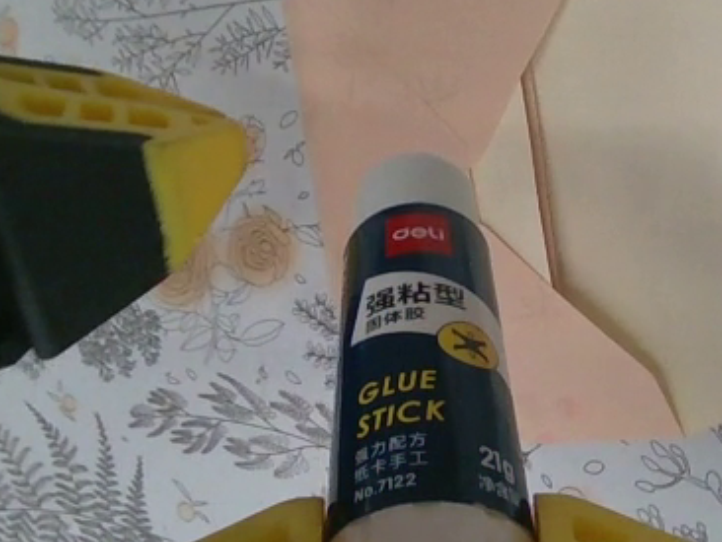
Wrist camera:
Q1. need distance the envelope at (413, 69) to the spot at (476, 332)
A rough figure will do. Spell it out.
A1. Sixteen centimetres

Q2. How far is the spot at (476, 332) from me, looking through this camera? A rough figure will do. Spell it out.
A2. Ten centimetres

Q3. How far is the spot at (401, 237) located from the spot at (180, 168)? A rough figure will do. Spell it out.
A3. Eight centimetres

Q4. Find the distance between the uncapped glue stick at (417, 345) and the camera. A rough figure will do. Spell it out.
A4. Ten centimetres

